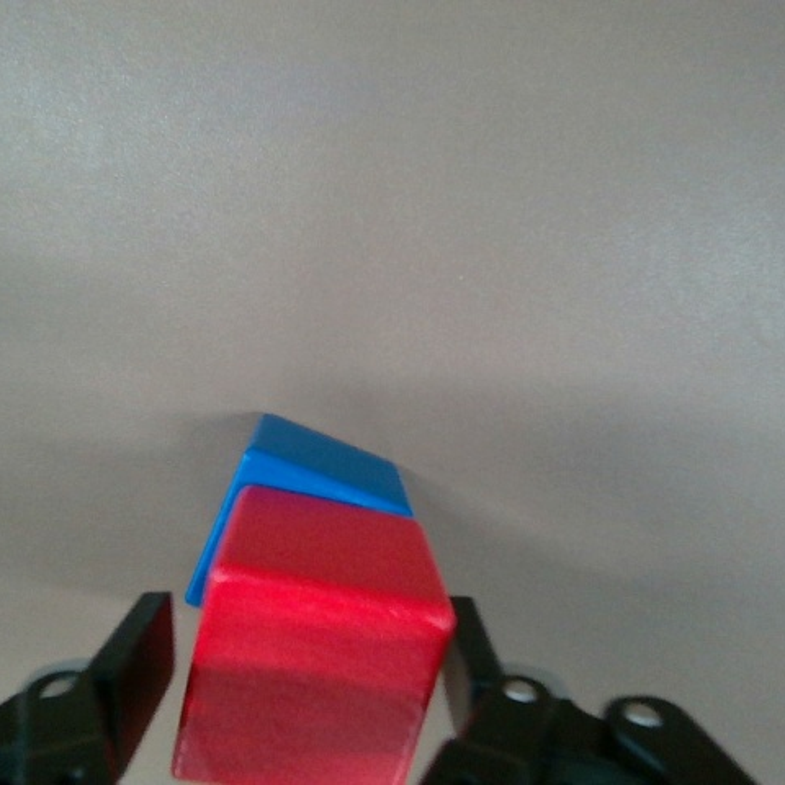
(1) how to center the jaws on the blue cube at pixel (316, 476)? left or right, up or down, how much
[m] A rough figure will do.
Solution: 0.00 right and 0.04 up
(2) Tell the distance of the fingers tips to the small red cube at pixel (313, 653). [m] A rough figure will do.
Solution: 0.04
